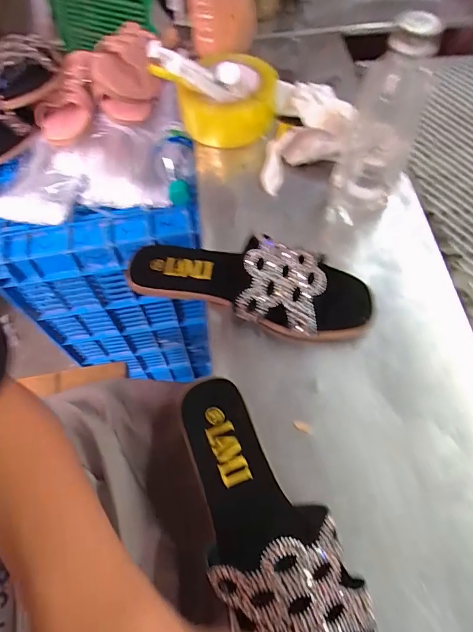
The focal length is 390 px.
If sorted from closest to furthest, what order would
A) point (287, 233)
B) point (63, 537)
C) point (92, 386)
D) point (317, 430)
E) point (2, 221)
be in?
point (63, 537)
point (317, 430)
point (287, 233)
point (92, 386)
point (2, 221)

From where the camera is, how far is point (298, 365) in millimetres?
355

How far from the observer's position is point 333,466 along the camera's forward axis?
31.1 centimetres

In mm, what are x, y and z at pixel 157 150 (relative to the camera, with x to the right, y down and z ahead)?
(-113, -235, 554)

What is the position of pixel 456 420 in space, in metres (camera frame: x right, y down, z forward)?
(0.182, 0.087, 0.322)

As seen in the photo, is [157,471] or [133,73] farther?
[133,73]

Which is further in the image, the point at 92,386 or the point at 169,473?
the point at 92,386

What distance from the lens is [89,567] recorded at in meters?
0.211

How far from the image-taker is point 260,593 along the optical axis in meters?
0.233

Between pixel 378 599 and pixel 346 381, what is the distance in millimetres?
158

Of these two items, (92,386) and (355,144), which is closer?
(355,144)

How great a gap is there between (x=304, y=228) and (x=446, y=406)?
236mm

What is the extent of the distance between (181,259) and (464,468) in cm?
30.8

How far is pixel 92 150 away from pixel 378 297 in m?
0.481

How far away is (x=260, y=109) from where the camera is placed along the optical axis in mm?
470

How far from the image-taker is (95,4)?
1340 millimetres

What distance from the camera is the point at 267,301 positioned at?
1.087 ft

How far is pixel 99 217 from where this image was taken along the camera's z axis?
57.4 cm

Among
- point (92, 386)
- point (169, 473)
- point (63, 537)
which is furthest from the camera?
point (92, 386)

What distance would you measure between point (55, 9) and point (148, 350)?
1.390m

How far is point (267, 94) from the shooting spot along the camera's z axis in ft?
1.505

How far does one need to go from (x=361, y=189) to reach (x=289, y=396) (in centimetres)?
23.9

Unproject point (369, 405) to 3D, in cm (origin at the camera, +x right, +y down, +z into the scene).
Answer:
(11.5, 7.7, 33.5)
